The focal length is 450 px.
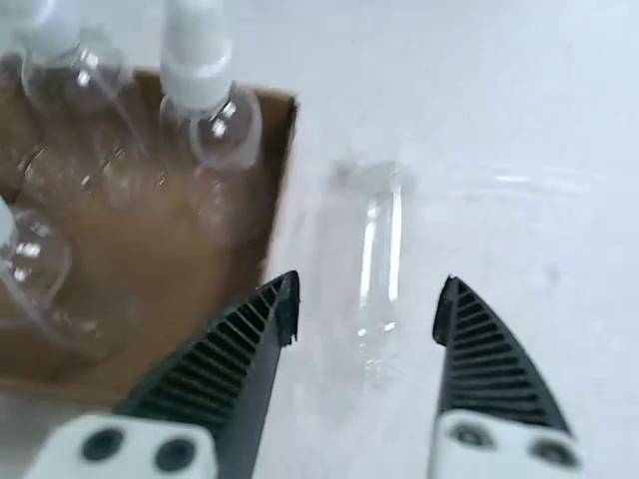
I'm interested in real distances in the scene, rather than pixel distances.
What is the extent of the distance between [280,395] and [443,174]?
0.586 ft

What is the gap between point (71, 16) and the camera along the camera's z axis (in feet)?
0.476

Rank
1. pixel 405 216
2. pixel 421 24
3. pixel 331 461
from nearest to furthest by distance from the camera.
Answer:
pixel 331 461 < pixel 405 216 < pixel 421 24

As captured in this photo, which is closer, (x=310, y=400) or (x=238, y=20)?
(x=310, y=400)

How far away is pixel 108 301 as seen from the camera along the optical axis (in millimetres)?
253

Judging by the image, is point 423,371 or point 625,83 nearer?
point 423,371

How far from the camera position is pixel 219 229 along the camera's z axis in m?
0.276

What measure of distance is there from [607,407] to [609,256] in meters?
0.096

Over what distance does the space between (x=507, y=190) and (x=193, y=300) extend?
0.217 meters

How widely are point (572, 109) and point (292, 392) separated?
289 millimetres

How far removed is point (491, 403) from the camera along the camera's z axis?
8.6cm

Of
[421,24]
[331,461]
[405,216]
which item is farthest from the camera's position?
[421,24]

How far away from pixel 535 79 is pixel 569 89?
27mm

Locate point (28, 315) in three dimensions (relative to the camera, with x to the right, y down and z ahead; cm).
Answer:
(-16.1, 4.1, 24.4)

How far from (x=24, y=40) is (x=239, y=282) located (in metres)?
0.155

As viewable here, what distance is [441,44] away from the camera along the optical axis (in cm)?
35.4

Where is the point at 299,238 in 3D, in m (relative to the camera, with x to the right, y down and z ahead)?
(-0.016, -0.001, 0.278)

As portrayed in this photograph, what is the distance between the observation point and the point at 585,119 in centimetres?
33.7

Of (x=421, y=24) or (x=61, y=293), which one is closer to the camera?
(x=61, y=293)

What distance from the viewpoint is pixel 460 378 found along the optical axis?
9.3cm

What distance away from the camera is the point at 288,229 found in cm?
28.0

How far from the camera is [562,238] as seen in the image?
29.6 cm

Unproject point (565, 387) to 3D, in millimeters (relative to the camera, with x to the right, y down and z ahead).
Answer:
(135, 83, 255)
